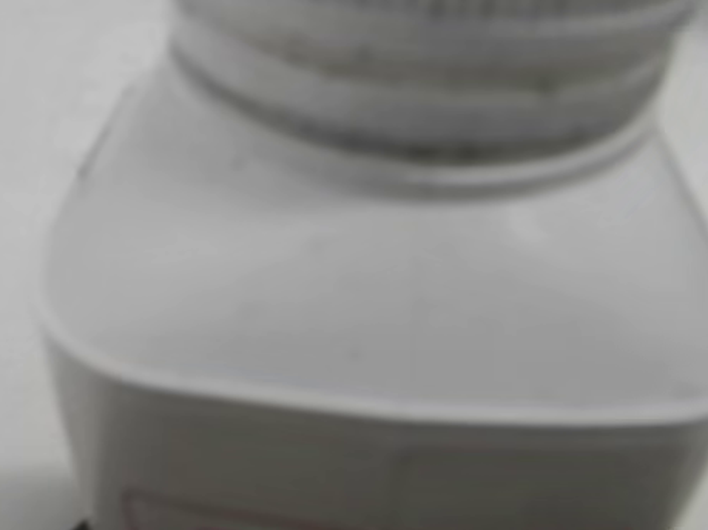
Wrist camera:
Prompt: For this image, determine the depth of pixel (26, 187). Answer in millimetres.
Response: about 215 mm

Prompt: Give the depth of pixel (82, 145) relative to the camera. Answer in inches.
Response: about 9.2 in

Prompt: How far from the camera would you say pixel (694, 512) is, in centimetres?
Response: about 15.7 cm

